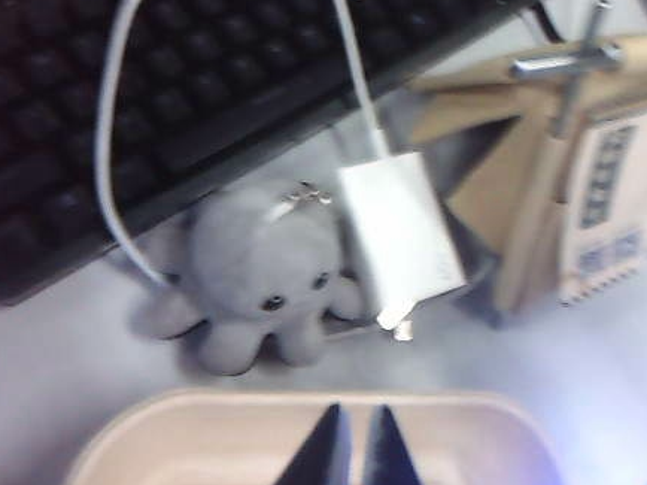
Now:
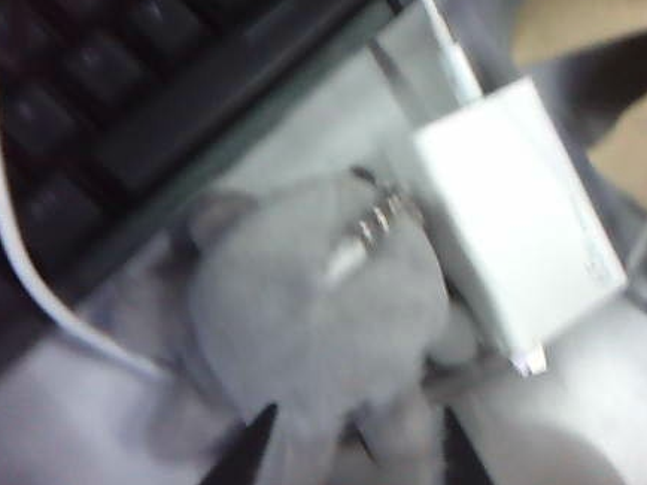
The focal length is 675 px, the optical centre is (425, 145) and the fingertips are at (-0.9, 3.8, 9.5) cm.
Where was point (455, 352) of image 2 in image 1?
[347, 309]
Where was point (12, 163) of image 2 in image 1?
[112, 145]
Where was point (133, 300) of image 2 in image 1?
[158, 235]
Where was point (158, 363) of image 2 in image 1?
[164, 275]
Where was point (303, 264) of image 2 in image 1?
[254, 213]
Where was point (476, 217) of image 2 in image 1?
[370, 223]
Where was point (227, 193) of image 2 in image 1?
[225, 195]
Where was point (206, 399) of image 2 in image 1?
[189, 296]
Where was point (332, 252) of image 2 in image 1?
[271, 206]
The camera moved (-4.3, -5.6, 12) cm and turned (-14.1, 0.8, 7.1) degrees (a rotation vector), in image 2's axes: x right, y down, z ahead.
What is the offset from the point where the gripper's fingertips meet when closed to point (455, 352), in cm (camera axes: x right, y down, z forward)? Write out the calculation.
Match in image 1: (347, 309)
Lens distortion: small
Corrected for the turn = (347, 309) rotated by (14.1, -0.8, -7.1) degrees = (350, 149)
Shift in y = 149 - 352 = -203 px
Pixels from centre = 149 - 145 = 4 px
Depth = (focal length * move down - pixels from centre * move ahead) / shift = (675 * (-5.6) - 4 * 12) / (-203) = (-3780 - 48) / (-203) = -3828 / (-203) = 18.9 cm
Right of the camera = (x - centre x) * depth / focal length = (455 - 425) * 18.9 / 675 = 0.8 cm
Down from the camera = (y - centre y) * depth / focal length = (352 - 145) * 18.9 / 675 = 5.8 cm
Offset = (right, down, depth) - fingertips = (0.8, 5.8, 18.9) - (-0.9, 3.8, 9.5) = (1.7, 2.0, 9.4) cm
Would the fingertips close on that exact spot? no
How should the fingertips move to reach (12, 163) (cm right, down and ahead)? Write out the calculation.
Match in image 1: (112, 145)
Lens distortion: small
Corrected for the turn = (112, 145) rotated by (14.1, -0.8, -7.1) degrees = (85, 17)
Shift in y = 17 - 163 = -146 px
Pixels from centre = 17 - 145 = -128 px
Depth = (focal length * move down - pixels from centre * move ahead) / shift = (675 * (-5.6) - (-128) * 12) / (-146) = (-3780 - (-1536)) / (-146) = -2244 / (-146) = 15.4 cm
Right of the camera = (x - centre x) * depth / focal length = (12 - 425) * 15.4 / 675 = -9.4 cm
Down from the camera = (y - centre y) * depth / focal length = (163 - 145) * 15.4 / 675 = 0.4 cm
Offset = (right, down, depth) - fingertips = (-9.4, 0.4, 15.4) - (-0.9, 3.8, 9.5) = (-8.5, -3.4, 5.9) cm
Would the fingertips close on that exact spot? no
